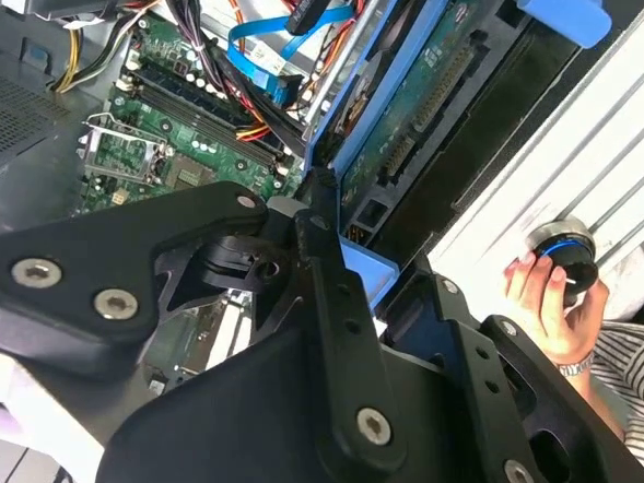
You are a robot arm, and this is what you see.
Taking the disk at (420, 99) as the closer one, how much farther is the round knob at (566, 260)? 30.5 cm
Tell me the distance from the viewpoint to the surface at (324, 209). 12.5 cm
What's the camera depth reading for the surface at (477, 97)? 10.8 cm
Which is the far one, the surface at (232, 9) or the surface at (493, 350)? The surface at (232, 9)
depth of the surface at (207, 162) 41.2 cm
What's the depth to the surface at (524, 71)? 10.2 cm
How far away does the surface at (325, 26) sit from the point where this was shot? 34.0 cm
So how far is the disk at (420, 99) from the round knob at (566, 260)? 37.7 cm
